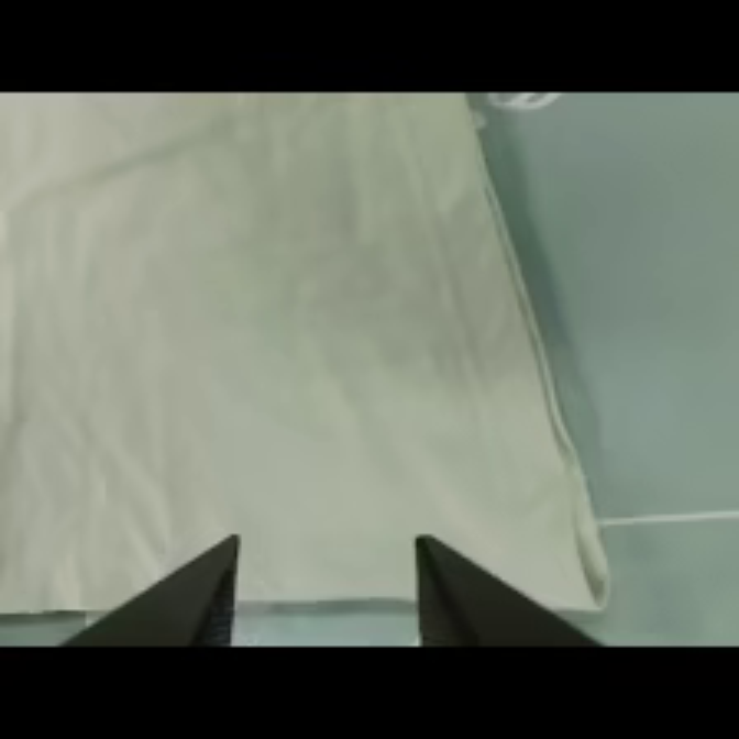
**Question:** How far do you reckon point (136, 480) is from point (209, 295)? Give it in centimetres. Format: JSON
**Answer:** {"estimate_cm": 9.7}

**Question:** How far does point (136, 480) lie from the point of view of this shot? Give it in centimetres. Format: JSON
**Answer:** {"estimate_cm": 32.6}

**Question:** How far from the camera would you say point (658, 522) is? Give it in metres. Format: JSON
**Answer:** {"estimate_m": 0.206}

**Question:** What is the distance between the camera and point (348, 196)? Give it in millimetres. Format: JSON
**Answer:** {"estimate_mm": 229}

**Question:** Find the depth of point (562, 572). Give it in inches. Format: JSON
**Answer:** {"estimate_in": 9.0}

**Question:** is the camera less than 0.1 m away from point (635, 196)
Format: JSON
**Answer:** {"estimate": false}

